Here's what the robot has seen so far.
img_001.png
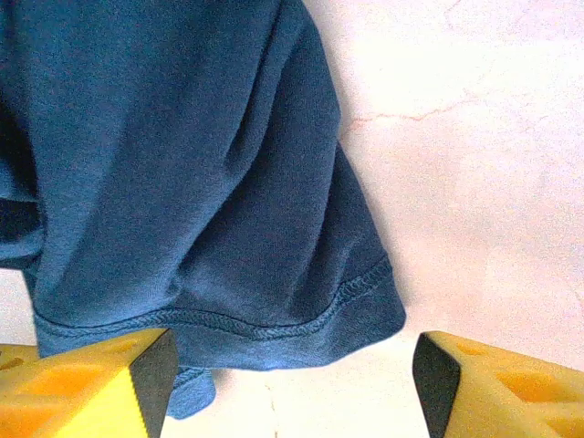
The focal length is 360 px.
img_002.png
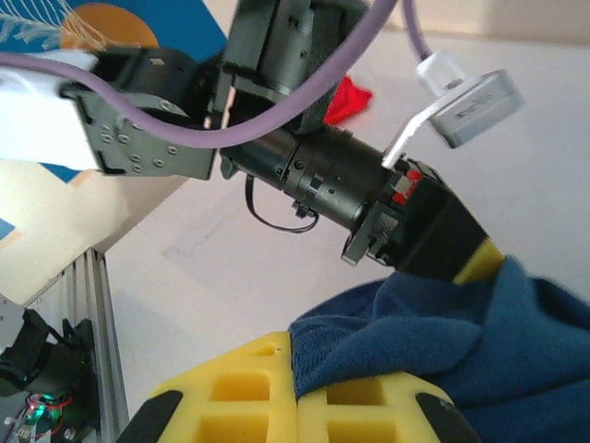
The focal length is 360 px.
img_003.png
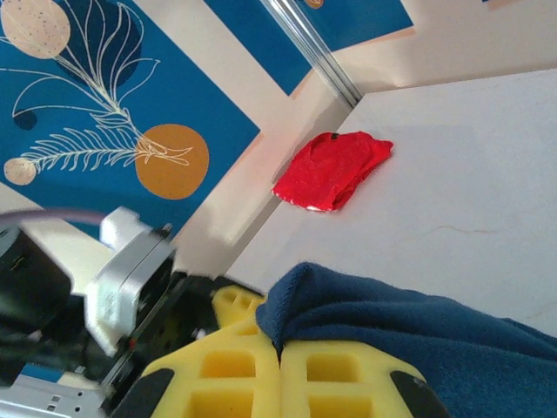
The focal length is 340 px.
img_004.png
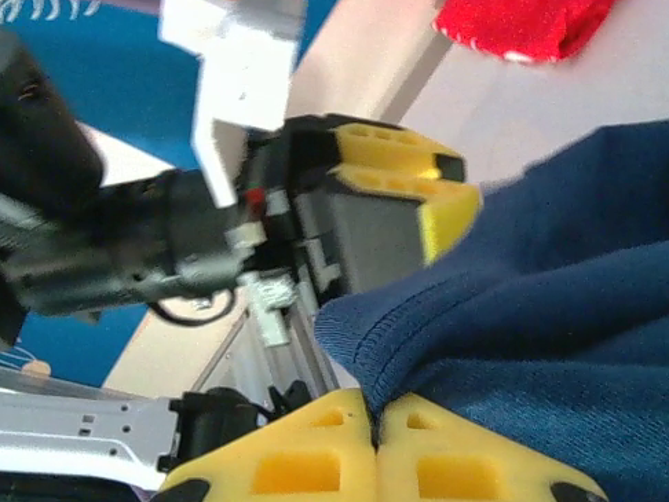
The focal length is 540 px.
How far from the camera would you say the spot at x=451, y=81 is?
60.2 cm

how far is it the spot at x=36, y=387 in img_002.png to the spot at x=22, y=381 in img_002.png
2.1 cm

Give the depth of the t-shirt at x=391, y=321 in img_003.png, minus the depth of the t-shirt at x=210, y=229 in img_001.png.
-2.7 cm

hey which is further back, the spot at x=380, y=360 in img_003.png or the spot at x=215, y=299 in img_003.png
the spot at x=215, y=299 in img_003.png

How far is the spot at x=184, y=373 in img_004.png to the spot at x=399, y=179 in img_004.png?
70.7 cm

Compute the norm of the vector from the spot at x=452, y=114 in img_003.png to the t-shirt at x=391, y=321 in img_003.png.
58.8 cm

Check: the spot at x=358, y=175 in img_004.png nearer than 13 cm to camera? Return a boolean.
false

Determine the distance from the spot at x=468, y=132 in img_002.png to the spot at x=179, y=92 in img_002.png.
16.5 cm

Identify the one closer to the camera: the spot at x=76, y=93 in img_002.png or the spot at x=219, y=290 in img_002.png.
the spot at x=76, y=93 in img_002.png

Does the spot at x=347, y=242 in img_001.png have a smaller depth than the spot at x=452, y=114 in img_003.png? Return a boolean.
true

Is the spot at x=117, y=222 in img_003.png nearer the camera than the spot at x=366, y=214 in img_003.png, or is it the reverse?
the spot at x=117, y=222 in img_003.png

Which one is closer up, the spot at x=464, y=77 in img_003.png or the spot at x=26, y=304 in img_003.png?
the spot at x=26, y=304 in img_003.png

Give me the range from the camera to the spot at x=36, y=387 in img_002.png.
45.1 cm

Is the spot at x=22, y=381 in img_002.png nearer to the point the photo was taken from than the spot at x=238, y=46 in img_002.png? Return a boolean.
false

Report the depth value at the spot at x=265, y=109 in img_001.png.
11.1 cm

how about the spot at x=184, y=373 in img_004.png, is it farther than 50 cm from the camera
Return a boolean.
true

